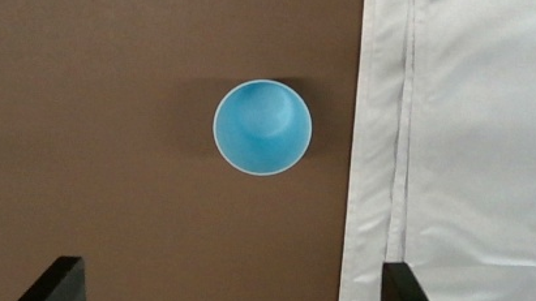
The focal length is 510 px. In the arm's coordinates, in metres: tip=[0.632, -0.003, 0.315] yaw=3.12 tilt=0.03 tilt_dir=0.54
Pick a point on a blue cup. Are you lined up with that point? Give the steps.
Blue cup: pixel (264, 120)
Spot straight below the gripper: (265, 124)
Error right in the picture: about -0.001 m
Error up in the picture: about 0.005 m
Picture right, in the arm's axes = (cos(yaw), sin(yaw)) = (cos(3.12), sin(3.12)) = (-1.000, 0.022)
Picture up, in the arm's axes = (-sin(yaw), cos(yaw)) = (-0.022, -1.000)
Move = error right * picture right + error up * picture up = -0.001 * (-1.000, 0.022) + 0.005 * (-0.022, -1.000) = (0.001, -0.005) m
Target = tip + move = (0.632, -0.003) + (0.001, -0.005) = (0.633, -0.008) m
Length of the move = sqrt(0.001^2 + (-0.005)^2) = 0.005 m
Lined up (within 0.02 m)? 0.005 < 0.02, so yes
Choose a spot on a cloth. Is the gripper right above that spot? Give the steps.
Cloth: pixel (515, 143)
Spot straight below the gripper: (265, 124)
Error right in the picture: about 0.237 m
Error up in the picture: about -0.022 m
Picture right, in the arm's axes = (cos(yaw), sin(yaw)) = (cos(3.12), sin(3.12)) = (-1.000, 0.022)
Picture up, in the arm's axes = (-sin(yaw), cos(yaw)) = (-0.022, -1.000)
Move = error right * picture right + error up * picture up = 0.237 * (-1.000, 0.022) + (-0.022) * (-0.022, -1.000) = (-0.237, 0.027) m
Target = tip + move = (0.632, -0.003) + (-0.237, 0.027) = (0.395, 0.024) m
Length of the move = sqrt((-0.237)^2 + 0.027^2) = 0.239 m
Lined up (within 0.02 m)? 0.239 >= 0.02, so no
